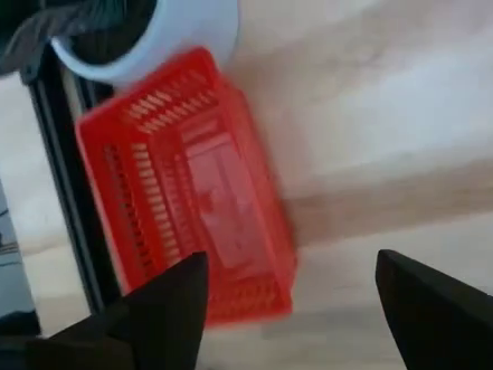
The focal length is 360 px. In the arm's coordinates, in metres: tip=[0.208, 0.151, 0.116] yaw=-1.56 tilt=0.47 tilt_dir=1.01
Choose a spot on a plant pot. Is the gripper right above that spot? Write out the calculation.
Plant pot: at (149, 40)
Spot straight below the gripper: (358, 214)
Error right in the image ≈ -0.102 m
Error up in the image ≈ 0.100 m
Image right, in the arm's axes = (cos(yaw), sin(yaw)) = (cos(-1.56), sin(-1.56)) = (0.011, -1.000)
Image up, in the arm's axes = (-sin(yaw), cos(yaw)) = (1.000, 0.011)
Move = error right * image right + error up * image up = -0.102 * (0.011, -1.000) + 0.100 * (1.000, 0.011) = (0.099, 0.103) m
Target = tip + move = (0.208, 0.151) + (0.099, 0.103) = (0.307, 0.254) m
Distance to move = sqrt(0.099^2 + 0.103^2) = 0.143 m
Lined up (within 0.02 m)? 0.143 >= 0.02, so no
